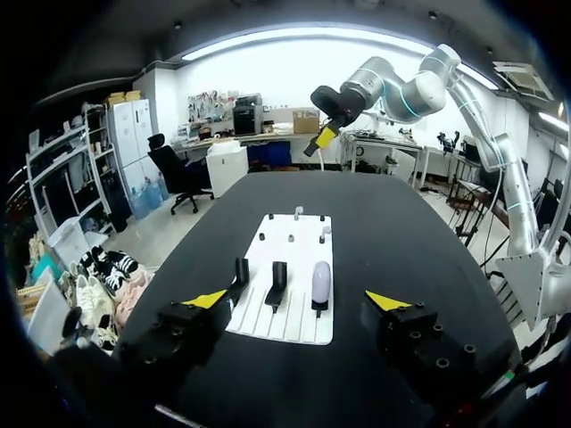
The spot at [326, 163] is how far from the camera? 10.0 feet
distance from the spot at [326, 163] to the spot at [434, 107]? 9.5 feet
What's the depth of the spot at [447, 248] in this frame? 1.1 feet
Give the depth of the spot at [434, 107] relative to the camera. 0.9 feet
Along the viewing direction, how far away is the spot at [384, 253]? 1.1 feet
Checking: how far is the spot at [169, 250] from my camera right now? 5.0 feet
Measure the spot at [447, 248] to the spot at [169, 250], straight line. 6.6 feet
